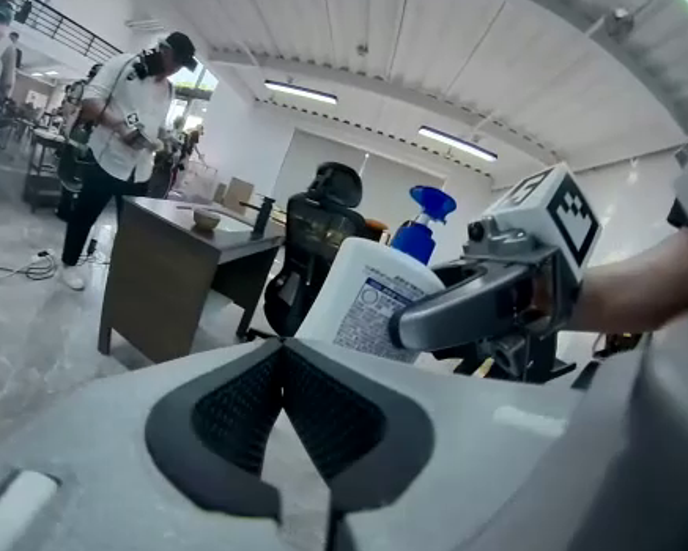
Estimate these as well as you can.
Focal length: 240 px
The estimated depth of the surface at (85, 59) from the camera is 2.25 metres.
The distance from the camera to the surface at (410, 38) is 1.65 metres.
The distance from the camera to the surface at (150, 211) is 0.60 metres.
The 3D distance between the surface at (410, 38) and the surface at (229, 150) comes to 4.20 metres.
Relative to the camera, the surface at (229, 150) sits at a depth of 4.26 metres.
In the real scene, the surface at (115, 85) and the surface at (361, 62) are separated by 2.75 metres, point to point.
